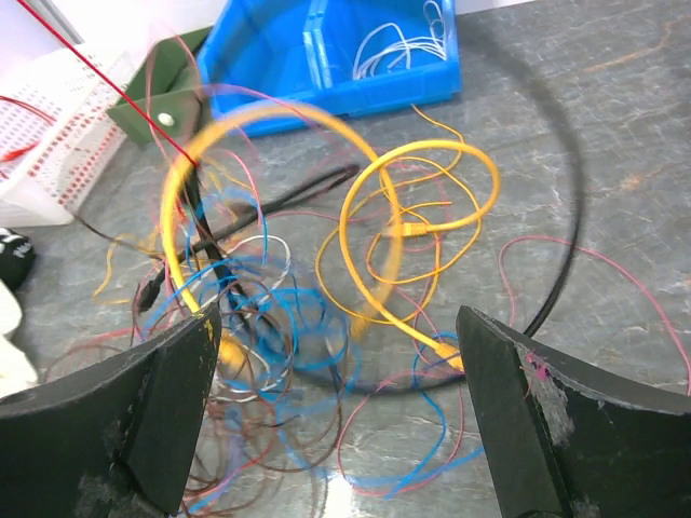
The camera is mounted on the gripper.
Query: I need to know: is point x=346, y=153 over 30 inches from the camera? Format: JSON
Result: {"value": false}
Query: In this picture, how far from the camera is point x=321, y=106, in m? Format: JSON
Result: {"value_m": 0.503}
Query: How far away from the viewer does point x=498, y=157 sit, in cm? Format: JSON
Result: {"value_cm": 42.8}
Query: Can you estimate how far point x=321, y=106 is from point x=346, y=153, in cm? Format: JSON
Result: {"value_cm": 6.5}
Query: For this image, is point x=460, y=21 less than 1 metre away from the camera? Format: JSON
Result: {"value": true}
